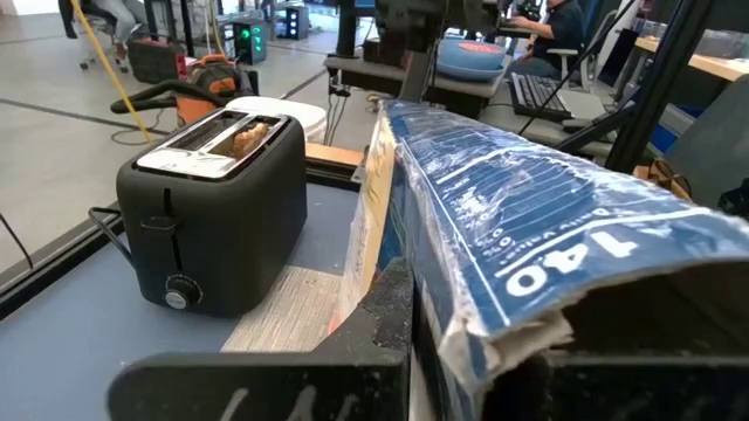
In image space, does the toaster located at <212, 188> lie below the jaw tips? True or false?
false
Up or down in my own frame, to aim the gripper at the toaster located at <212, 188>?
down
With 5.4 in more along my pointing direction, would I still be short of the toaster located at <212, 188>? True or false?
true
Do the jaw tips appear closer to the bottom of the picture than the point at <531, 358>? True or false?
false
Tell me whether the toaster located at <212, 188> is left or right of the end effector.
left
